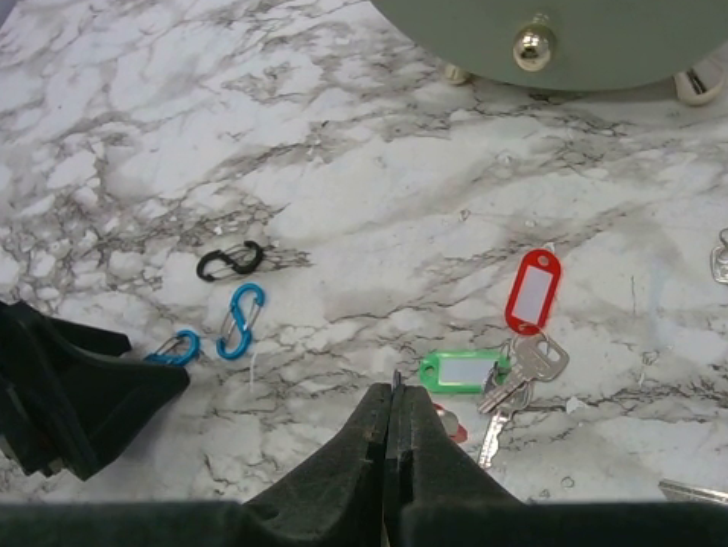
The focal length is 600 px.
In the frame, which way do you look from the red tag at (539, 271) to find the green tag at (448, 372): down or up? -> down
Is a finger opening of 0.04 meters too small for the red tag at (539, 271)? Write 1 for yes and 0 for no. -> 0
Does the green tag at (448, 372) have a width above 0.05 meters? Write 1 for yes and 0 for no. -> 0
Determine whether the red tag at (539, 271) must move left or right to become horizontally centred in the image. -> left
